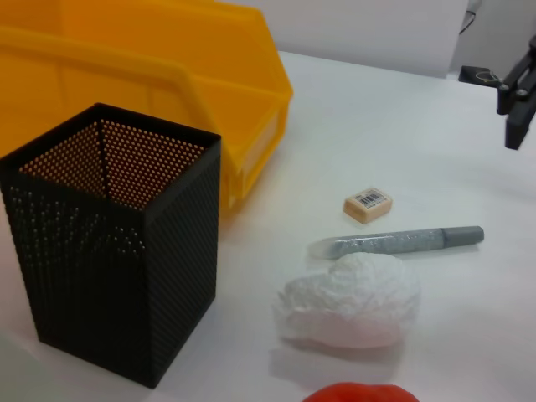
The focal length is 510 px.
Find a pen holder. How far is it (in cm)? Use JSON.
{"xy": [99, 284], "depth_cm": 22.6}
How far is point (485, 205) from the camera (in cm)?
41.8
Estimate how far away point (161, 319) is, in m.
0.24
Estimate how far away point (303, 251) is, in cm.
35.1
